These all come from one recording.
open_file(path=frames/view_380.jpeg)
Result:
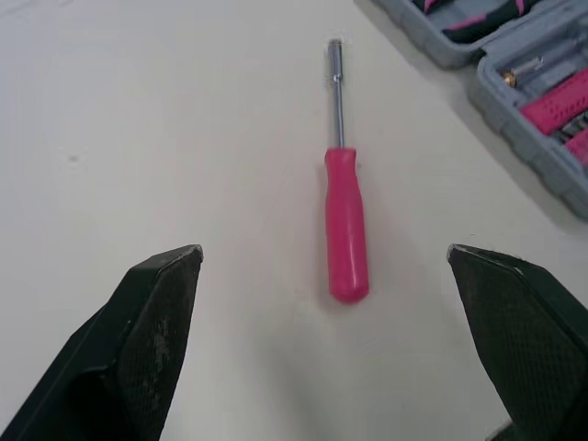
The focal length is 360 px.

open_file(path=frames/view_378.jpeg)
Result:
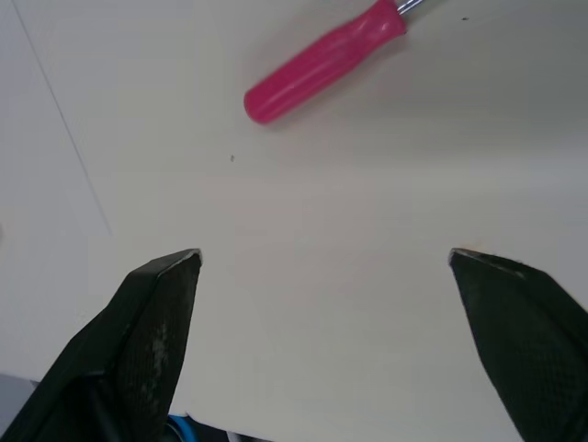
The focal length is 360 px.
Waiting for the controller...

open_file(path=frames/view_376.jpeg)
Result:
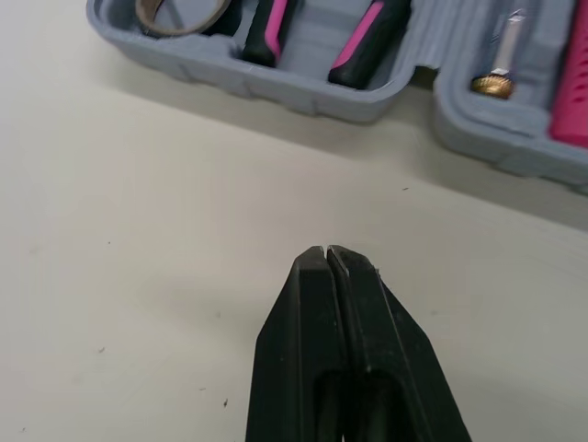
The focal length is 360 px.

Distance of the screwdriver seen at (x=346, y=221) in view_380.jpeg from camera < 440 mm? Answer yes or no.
Yes.
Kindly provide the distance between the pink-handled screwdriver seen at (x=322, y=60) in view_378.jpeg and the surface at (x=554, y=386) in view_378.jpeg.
About 154 mm.
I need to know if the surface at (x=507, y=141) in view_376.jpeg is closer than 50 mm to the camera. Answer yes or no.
No.
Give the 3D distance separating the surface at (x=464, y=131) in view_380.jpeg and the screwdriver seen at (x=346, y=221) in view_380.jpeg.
About 106 mm.
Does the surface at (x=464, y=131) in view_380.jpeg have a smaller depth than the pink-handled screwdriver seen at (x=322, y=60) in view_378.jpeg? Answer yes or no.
No.
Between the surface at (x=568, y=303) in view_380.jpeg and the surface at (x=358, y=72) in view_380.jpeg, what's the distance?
About 214 mm.
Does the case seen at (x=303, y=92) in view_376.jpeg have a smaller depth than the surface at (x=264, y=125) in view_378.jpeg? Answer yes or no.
Yes.
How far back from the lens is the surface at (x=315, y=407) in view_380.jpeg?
About 180 mm.
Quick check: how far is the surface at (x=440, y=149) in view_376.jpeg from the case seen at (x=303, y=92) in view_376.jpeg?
About 53 mm.
